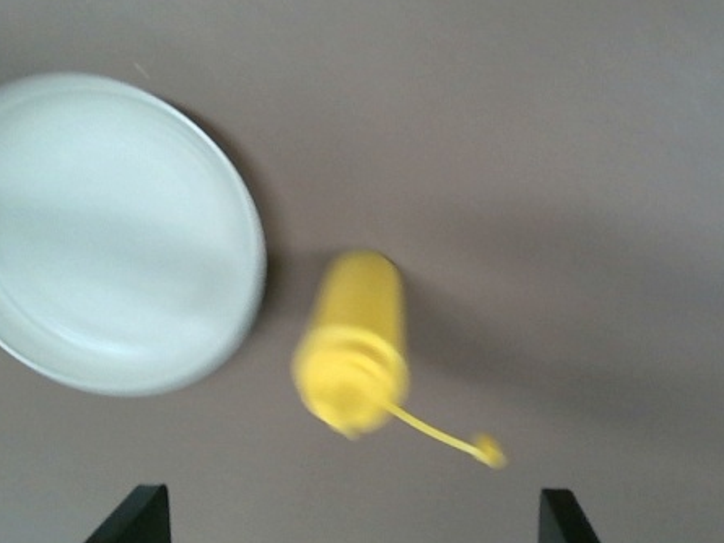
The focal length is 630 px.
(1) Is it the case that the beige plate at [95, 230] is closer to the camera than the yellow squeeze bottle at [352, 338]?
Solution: No
